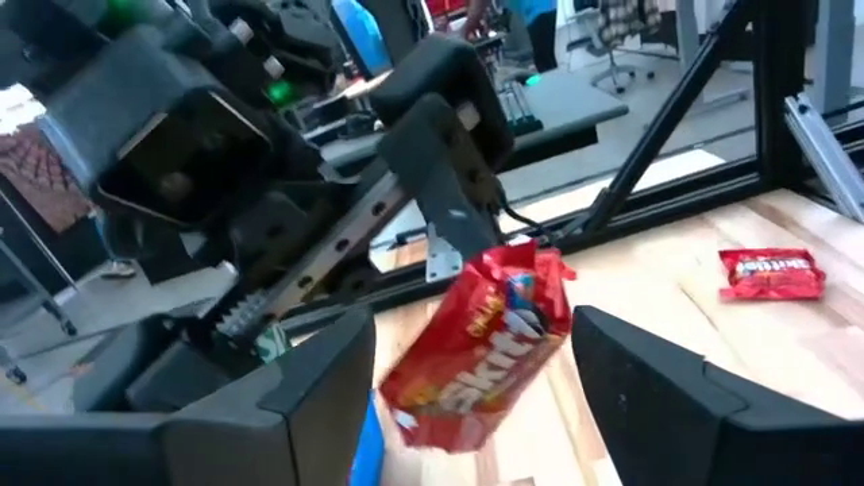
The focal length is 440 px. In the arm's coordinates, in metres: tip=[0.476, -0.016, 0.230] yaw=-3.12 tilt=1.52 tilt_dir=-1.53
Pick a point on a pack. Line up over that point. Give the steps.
Pack: at (482, 348)
Spot straight below the gripper: (476, 323)
Gap right in the image: about 0.000 m
Gap up in the image: about -0.008 m
Image right, in the arm's axes = (cos(yaw), sin(yaw)) = (cos(-3.12), sin(-3.12)) = (-1.000, -0.022)
Image up, in the arm's axes = (-sin(yaw), cos(yaw)) = (0.022, -1.000)
Move = gap right * image right + gap up * image up = 0.000 * (-1.000, -0.022) + (-0.008) * (0.022, -1.000) = (0.000, 0.008) m
New position = tip + move = (0.476, -0.016) + (0.000, 0.008) = (0.476, -0.008) m
Length of the move = sqrt(0.000^2 + 0.008^2) = 0.008 m
Already lined up (within 0.02 m)? 0.008 < 0.02, so yes
